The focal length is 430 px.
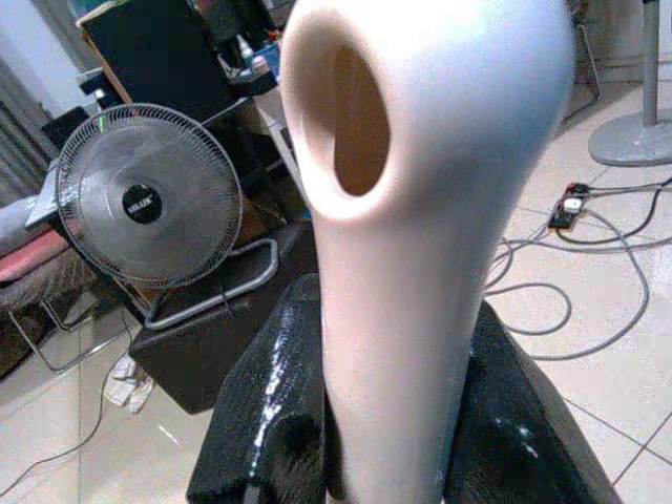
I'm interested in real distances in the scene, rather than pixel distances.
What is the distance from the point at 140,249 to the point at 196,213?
6.74 inches

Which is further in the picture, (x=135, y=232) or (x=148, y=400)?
(x=148, y=400)

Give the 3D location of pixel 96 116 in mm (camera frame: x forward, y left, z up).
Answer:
(1039, 590, 333)

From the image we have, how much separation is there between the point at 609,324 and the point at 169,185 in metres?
1.10

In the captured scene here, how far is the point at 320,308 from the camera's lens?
0.211 ft

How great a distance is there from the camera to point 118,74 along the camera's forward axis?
1.11 m

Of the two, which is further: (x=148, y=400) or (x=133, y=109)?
(x=148, y=400)

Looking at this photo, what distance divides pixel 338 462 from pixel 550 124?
0.192 feet

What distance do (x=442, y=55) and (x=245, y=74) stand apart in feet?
4.49

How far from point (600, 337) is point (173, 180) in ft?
3.54

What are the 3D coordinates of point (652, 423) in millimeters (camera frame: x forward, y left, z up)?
(819, -610, -332)

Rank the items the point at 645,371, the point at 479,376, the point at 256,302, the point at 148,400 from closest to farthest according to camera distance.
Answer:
the point at 479,376 < the point at 645,371 < the point at 256,302 < the point at 148,400

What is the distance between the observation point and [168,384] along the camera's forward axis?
4.091ft

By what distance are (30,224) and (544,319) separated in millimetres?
1344

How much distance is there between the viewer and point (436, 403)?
5.9 cm

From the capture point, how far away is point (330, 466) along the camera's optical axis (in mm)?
70

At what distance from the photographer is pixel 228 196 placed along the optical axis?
108.7 centimetres

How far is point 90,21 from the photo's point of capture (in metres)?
1.05

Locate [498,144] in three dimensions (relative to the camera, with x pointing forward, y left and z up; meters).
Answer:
(0.050, -0.019, 0.013)

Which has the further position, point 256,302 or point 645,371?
point 256,302

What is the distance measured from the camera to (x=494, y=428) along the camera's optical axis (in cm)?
5.5

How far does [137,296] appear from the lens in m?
1.38

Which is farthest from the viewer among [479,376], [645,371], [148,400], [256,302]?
[148,400]
